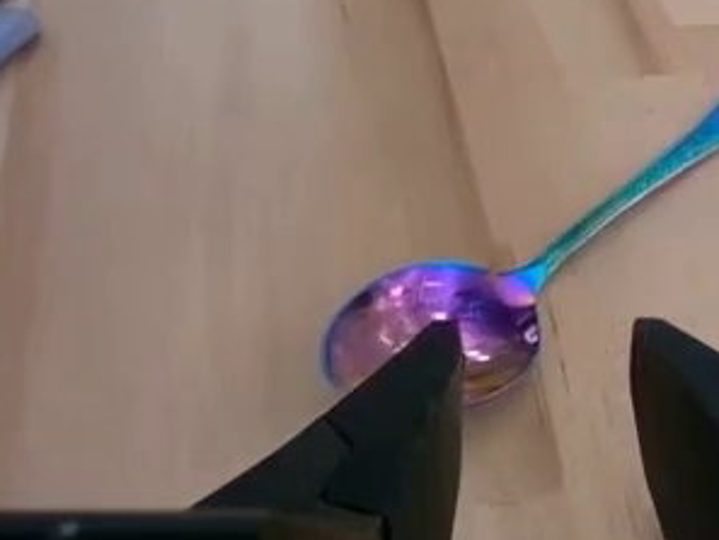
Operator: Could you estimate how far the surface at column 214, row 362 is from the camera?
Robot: 8.6 inches.
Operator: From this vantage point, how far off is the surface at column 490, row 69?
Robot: 10.9 inches.
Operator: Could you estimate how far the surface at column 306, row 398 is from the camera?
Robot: 8.3 inches.
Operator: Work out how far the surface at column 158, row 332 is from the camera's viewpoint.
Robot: 8.7 inches.
